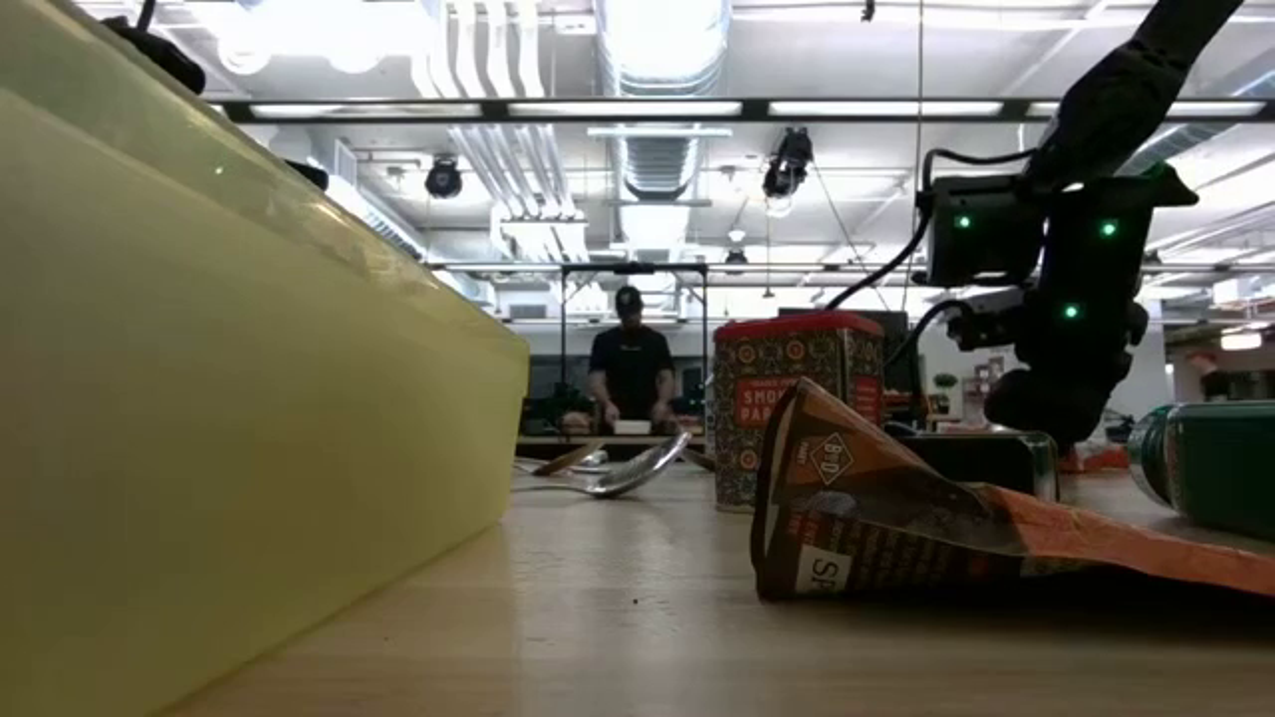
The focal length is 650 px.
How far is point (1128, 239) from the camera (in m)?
0.406
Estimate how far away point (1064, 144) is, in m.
0.405
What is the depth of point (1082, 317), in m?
0.435
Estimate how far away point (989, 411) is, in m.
0.440
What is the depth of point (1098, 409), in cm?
41.6
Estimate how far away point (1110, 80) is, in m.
0.405
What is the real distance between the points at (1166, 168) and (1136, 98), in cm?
4.7
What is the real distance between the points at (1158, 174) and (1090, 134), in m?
0.049
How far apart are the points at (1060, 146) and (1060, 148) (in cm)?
0.2
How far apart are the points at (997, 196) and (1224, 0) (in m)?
0.173
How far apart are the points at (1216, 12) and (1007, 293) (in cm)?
20.7
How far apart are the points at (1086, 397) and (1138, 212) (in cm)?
11.7
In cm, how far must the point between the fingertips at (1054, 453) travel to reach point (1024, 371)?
11.7
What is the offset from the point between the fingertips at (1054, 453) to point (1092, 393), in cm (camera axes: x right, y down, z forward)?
-3.8, -5.3, -9.7
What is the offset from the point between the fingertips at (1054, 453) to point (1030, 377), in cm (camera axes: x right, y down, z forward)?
-6.6, -6.2, -7.8
